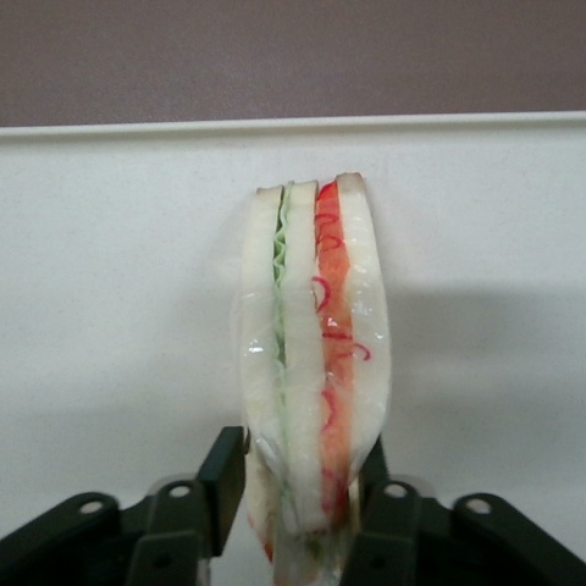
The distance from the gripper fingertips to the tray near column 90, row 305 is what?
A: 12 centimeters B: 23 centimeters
A

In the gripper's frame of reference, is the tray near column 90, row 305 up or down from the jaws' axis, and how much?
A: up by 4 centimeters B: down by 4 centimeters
A

